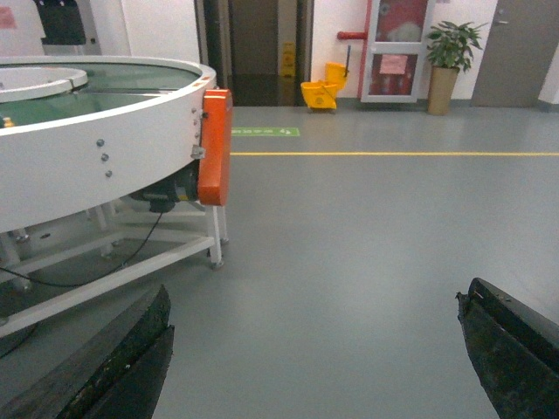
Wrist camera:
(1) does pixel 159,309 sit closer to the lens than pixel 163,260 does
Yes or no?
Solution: Yes.
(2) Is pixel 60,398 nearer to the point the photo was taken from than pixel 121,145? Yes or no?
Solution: Yes.
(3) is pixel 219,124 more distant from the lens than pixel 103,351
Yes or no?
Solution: Yes.
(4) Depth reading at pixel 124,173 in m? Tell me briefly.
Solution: 1.008m or so.
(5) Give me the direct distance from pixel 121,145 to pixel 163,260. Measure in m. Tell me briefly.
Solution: Straight line: 0.650m.
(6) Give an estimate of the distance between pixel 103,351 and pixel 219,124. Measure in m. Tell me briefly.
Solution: Straight line: 1.296m.
